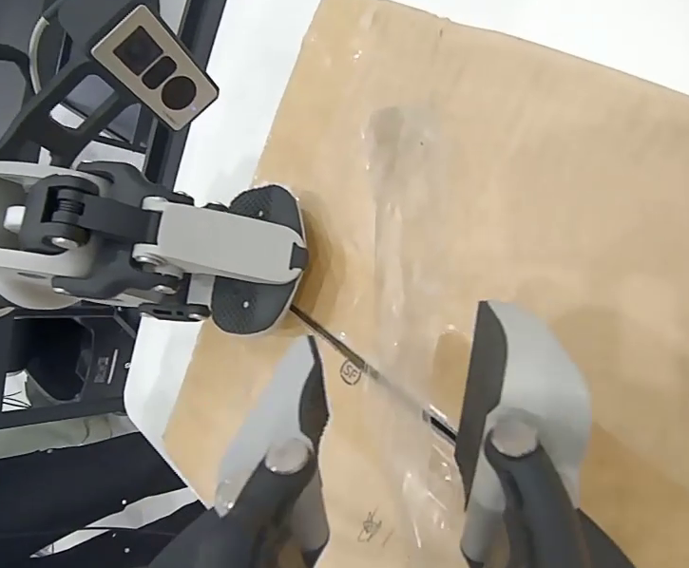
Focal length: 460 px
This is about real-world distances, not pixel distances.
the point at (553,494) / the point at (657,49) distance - 283 mm
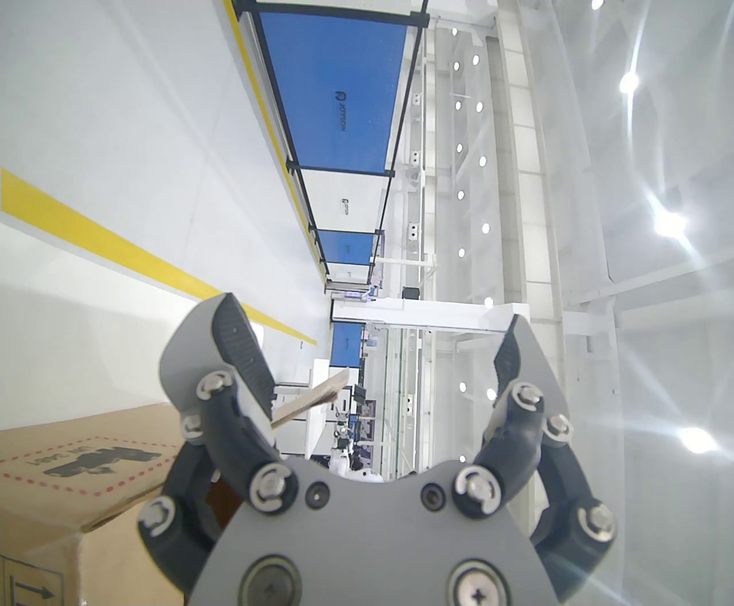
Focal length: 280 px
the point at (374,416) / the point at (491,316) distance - 3946 mm
